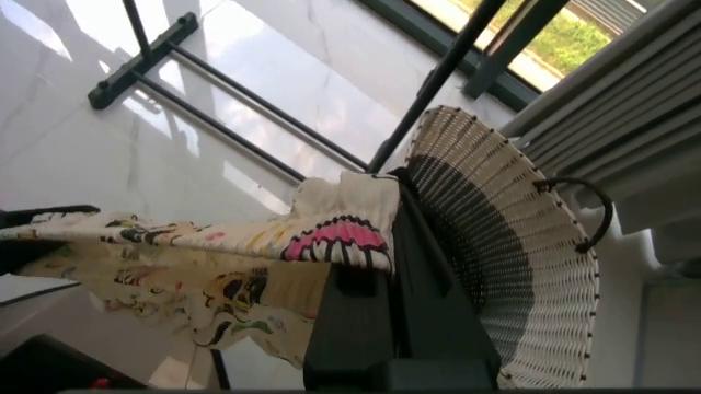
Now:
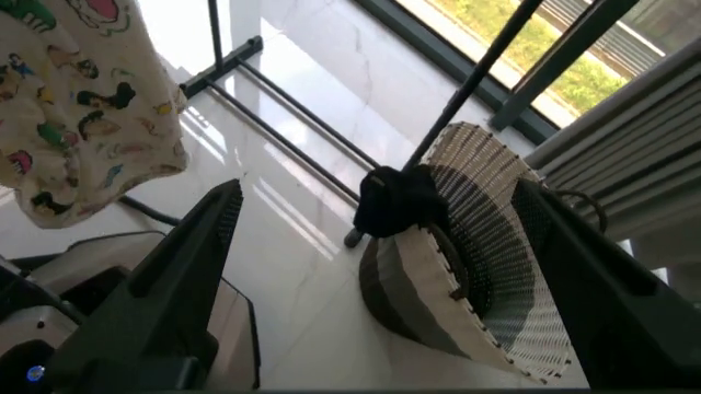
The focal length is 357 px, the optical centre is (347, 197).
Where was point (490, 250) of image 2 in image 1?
[479, 240]
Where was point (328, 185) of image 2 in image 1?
[292, 183]
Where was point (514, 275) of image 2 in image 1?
[509, 268]
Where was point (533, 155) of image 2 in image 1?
[514, 123]
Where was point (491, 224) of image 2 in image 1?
[479, 214]
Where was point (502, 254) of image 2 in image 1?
[493, 245]
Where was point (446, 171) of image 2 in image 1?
[425, 160]
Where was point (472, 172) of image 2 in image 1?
[455, 159]
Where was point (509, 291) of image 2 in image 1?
[505, 286]
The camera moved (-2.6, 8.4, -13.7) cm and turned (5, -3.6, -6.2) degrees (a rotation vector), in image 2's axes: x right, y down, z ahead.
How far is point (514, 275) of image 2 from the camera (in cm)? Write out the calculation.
Same point in image 1: (509, 268)
Lens distortion: small
With the camera's turn undone = (509, 268) rotated by (-5, 3.6, 6.2) degrees = (530, 323)
Shift in y = 323 - 275 = 48 px
Pixels from centre = 323 - 197 = 126 px
Depth = (focal length * move down - pixels from centre * move ahead) / shift = (357 * 8.4 - 126 * (-13.7)) / 48 = (2998.8 - (-1726.2)) / 48 = 4725 / 48 = 98.4 cm
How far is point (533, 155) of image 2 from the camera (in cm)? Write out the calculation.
Same point in image 1: (514, 123)
Lens distortion: small
With the camera's turn undone = (514, 123) rotated by (-5, 3.6, 6.2) degrees = (545, 173)
Shift in y = 173 - 155 = 18 px
Pixels from centre = 173 - 197 = -24 px
Depth = (focal length * move down - pixels from centre * move ahead) / shift = (357 * 8.4 - (-24) * (-13.7)) / 18 = (2998.8 - 328.8) / 18 = 2670 / 18 = 148.3 cm
